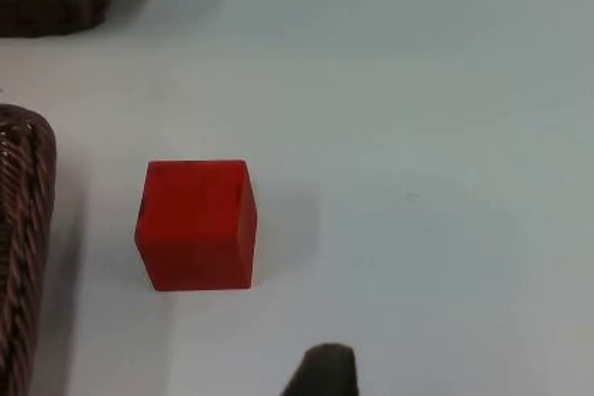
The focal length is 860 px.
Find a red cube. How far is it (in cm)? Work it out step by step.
Position in the image: (198, 223)
Opposite edges: (194, 161), (197, 290)
Span in the image = √((197 - 194)² + (290 - 161)²) = 129 px
True span ≈ 6.7 cm
Distance from the camera = focal length × true span / span in the image = 860 × 6.7 / 129 = 44.7 cm
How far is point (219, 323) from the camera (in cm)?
43.1
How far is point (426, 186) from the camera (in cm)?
48.7
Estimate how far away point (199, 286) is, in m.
0.442
